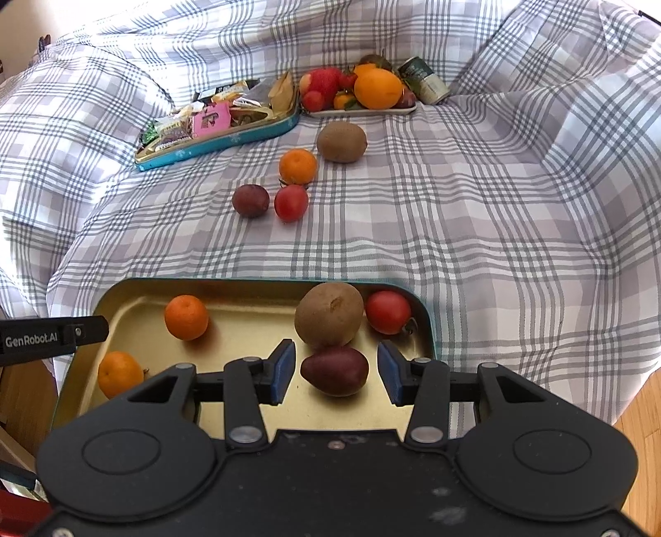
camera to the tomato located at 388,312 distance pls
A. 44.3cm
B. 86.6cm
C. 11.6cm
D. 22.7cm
D.
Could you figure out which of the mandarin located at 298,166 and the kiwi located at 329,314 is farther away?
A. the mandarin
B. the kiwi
A.
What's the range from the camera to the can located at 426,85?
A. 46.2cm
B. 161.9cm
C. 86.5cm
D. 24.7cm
A.
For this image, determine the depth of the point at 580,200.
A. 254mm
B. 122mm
A.
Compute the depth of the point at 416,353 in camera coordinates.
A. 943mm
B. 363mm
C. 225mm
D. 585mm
C.
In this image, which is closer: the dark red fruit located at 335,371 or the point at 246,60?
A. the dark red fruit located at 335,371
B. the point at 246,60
A.
